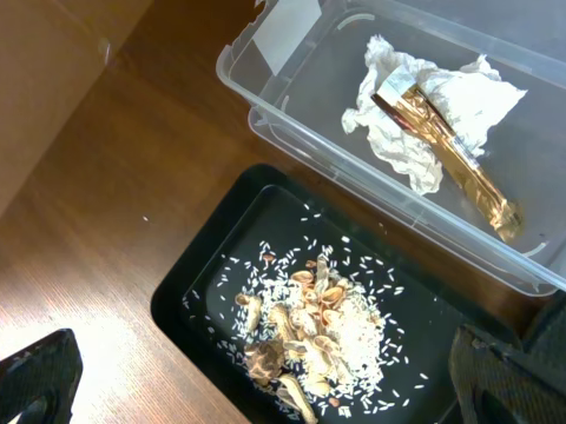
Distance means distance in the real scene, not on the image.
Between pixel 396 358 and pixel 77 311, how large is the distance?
0.355 m

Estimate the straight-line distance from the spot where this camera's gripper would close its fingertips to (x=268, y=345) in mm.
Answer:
258

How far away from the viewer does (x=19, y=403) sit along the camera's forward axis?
7.1 cm

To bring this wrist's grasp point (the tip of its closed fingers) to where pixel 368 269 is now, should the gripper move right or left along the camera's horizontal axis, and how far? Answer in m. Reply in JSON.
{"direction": "right", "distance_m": 0.083}

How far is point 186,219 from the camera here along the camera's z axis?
0.424 metres

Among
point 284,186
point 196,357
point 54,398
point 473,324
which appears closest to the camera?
point 54,398

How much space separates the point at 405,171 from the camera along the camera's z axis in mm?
350

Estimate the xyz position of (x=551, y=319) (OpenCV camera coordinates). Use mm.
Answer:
(212, 85, 307)

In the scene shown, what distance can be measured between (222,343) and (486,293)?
0.803 ft

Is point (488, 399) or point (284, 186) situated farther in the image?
point (284, 186)

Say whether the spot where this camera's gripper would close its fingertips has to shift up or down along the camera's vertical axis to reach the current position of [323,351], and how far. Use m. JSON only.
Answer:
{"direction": "down", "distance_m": 0.089}

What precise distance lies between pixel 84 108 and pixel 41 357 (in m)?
0.509

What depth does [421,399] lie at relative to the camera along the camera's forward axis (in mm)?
321

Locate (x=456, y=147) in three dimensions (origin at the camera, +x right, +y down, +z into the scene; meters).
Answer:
(0.138, -0.051, 0.309)

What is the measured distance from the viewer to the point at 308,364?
1.133ft

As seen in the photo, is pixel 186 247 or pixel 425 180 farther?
pixel 186 247

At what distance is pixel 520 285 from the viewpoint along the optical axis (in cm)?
31.6

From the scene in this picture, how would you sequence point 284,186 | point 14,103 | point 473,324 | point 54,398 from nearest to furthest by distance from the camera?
1. point 54,398
2. point 473,324
3. point 284,186
4. point 14,103

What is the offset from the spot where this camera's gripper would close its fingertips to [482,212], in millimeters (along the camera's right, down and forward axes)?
(164, -33, 217)

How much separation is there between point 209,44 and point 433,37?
0.849ft

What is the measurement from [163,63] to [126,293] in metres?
0.291

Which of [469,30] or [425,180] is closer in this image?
[425,180]

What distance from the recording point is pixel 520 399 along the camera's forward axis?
7.2 centimetres

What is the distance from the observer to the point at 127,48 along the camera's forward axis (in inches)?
20.05

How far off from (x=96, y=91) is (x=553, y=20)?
0.509 metres

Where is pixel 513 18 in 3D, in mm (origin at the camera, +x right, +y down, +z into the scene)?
(201, -169, 339)

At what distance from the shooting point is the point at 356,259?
36.1 cm
